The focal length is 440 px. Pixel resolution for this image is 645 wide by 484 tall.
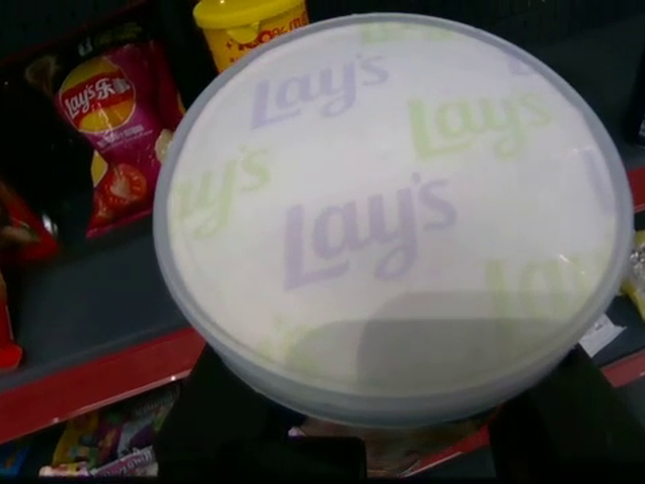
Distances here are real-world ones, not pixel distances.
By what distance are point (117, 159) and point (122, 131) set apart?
0.03 meters

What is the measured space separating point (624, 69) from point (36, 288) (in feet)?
2.32

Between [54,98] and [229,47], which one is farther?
[54,98]

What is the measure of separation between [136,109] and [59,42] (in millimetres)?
112

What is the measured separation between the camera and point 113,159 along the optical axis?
456 mm

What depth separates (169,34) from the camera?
1.635 ft

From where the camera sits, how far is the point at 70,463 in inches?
29.00

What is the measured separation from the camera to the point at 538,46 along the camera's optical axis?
2.017ft

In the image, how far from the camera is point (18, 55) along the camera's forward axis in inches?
18.93

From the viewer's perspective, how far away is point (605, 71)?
1.693ft

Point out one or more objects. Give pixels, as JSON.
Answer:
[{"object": "white-lidded can", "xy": [393, 217]}]

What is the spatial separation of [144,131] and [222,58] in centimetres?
21.3

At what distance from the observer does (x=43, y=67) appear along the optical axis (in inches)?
18.45

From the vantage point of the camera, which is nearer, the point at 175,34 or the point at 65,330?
the point at 65,330

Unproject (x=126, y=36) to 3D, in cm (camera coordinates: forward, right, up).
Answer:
(46.4, -20.2, 21.3)

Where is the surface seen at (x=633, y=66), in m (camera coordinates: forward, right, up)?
(0.514, 0.383, 0.216)

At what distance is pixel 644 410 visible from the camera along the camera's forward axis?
3.171 feet

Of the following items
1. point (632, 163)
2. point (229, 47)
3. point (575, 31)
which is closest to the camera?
point (229, 47)
